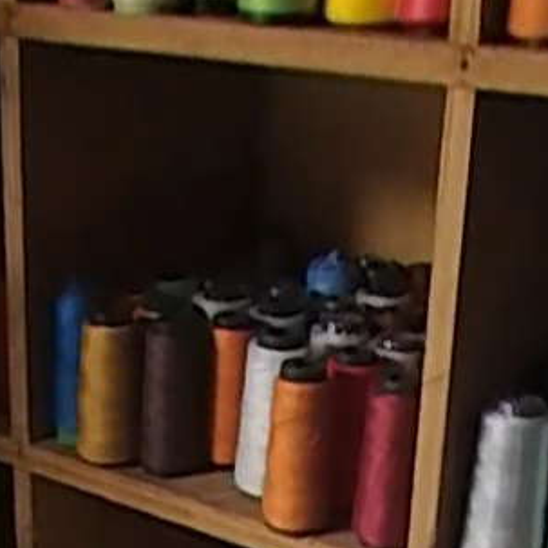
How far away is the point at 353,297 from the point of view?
935mm

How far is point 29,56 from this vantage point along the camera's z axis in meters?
0.83

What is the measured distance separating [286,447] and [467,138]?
0.757 ft

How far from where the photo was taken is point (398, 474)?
755 mm

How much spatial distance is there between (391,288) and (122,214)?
0.732 ft

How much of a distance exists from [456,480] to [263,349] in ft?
0.53

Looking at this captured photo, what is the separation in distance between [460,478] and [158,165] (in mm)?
318

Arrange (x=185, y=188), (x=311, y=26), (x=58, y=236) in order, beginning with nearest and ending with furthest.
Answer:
(x=311, y=26) < (x=58, y=236) < (x=185, y=188)

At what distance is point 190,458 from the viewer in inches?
34.45

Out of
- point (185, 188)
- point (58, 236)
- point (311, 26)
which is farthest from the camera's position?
point (185, 188)

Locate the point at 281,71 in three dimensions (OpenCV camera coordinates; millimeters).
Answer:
(4, -127, 789)

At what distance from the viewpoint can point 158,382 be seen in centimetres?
83.9

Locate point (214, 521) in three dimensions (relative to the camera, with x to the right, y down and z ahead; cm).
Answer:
(-4.1, 17.0, 82.6)

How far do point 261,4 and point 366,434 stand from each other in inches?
10.66

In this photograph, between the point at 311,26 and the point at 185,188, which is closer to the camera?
the point at 311,26

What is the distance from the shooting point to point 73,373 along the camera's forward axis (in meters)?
0.90

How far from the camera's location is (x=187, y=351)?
0.84 meters

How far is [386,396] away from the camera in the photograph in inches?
29.61

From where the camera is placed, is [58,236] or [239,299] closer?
[58,236]

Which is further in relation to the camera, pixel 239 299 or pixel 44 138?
pixel 239 299

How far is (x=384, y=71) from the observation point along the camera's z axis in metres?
0.69

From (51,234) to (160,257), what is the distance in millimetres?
171

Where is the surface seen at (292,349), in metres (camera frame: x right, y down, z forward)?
(0.012, 0.050, 0.802)
